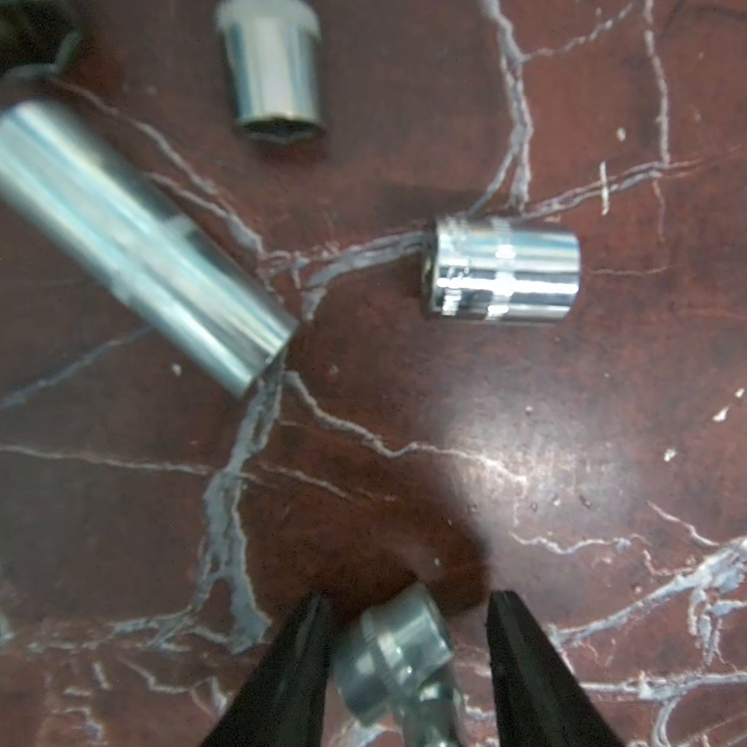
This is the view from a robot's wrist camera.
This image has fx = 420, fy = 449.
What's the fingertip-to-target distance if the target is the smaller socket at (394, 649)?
1.0 cm
